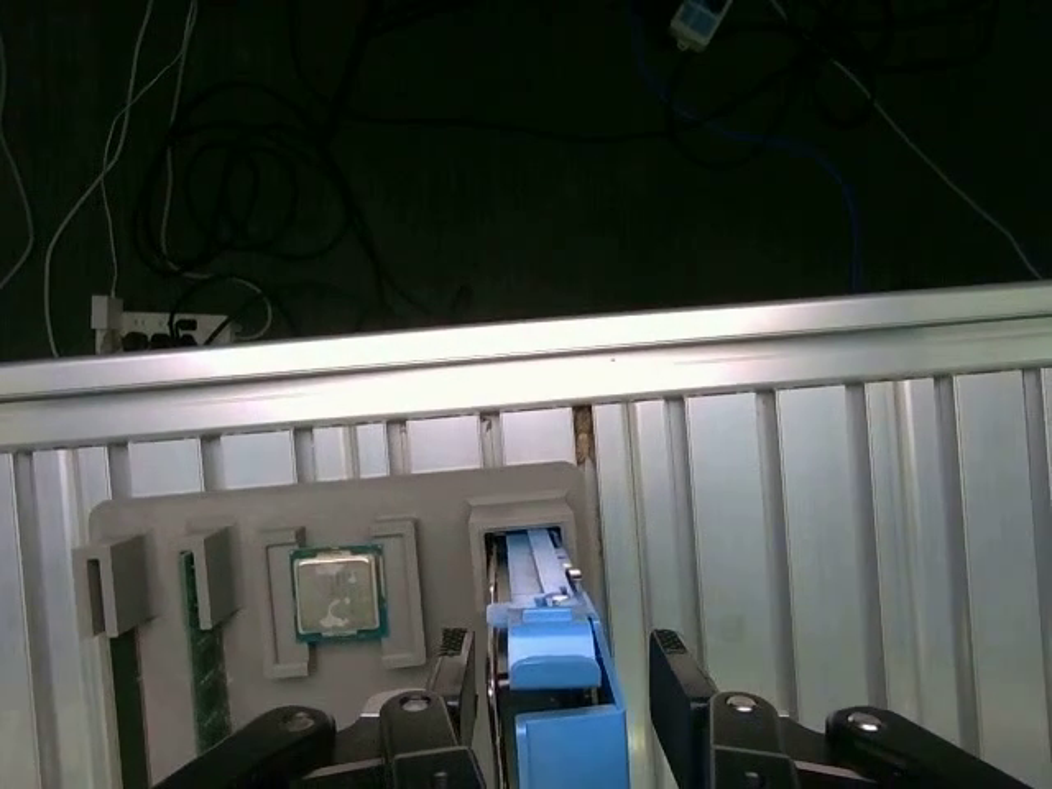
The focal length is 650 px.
- Gust hitting the processor on its outward-facing side: would it move right or left in the photo?
- right
- From the viewpoint of someone looking back toward the camera, is the disk right of the processor?
- no
- Suppose someone stood far beyond both objects, looking straight back toward the camera. Which would be farther from them, the processor or the disk?
- the disk
